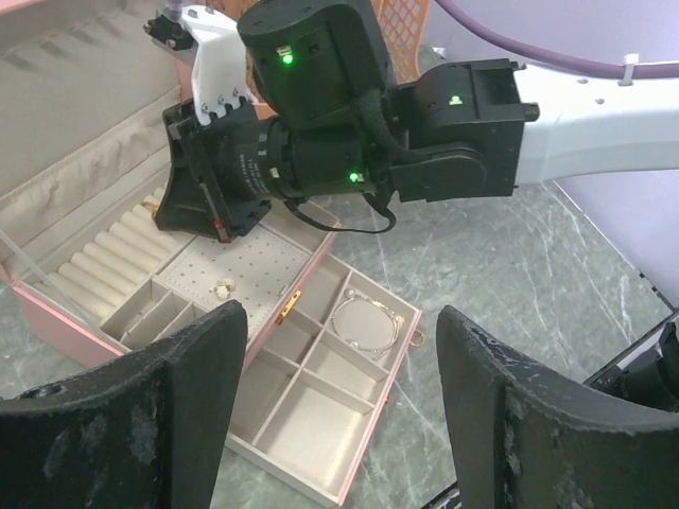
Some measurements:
Can you tell how far point (47, 405) is from the camera?

2.6 inches

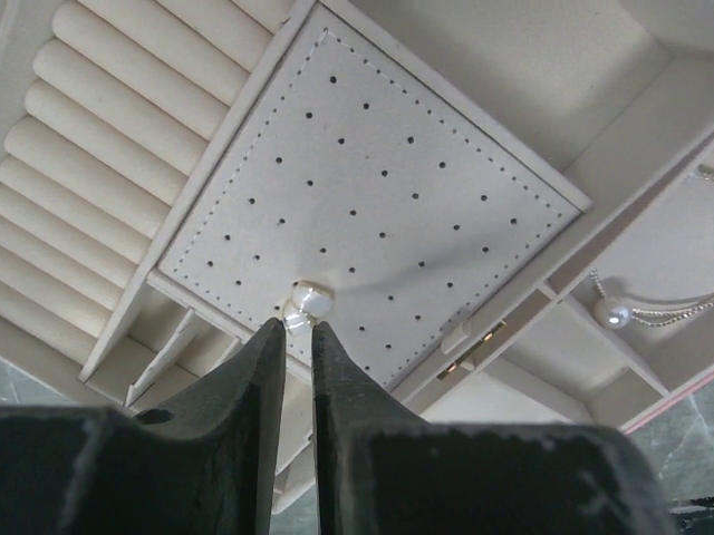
Can you tell how far point (446, 127) is from the camera?

5.5 inches

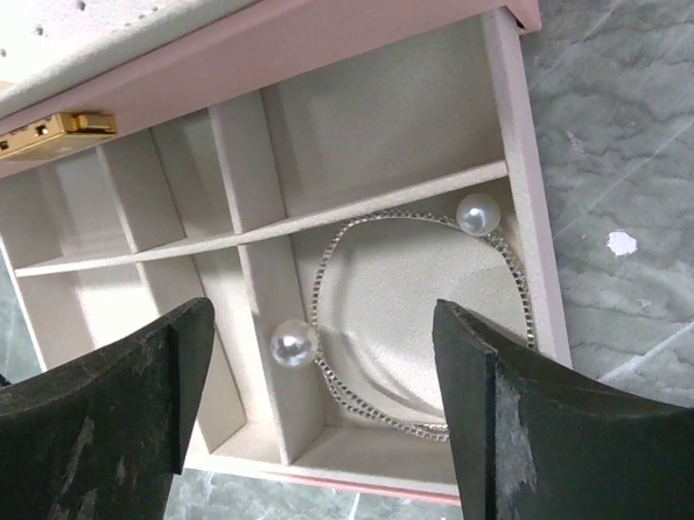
Can you tell how far point (326, 128) is from the camera?

6.3 inches

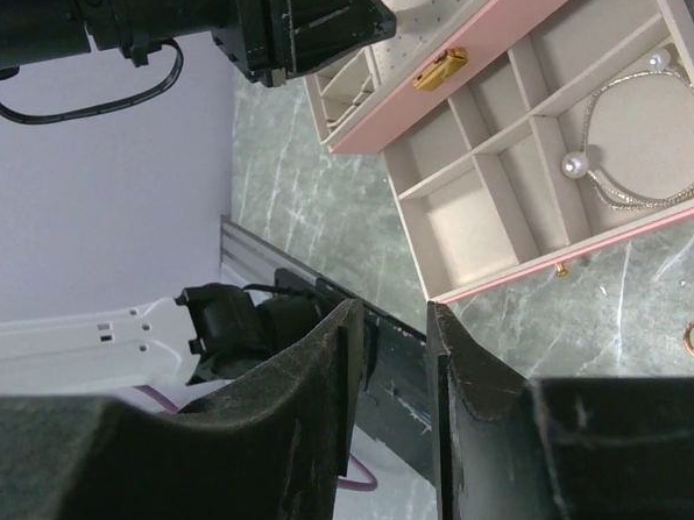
Can you tell how far point (346, 202) is from the camera?

19.7 inches

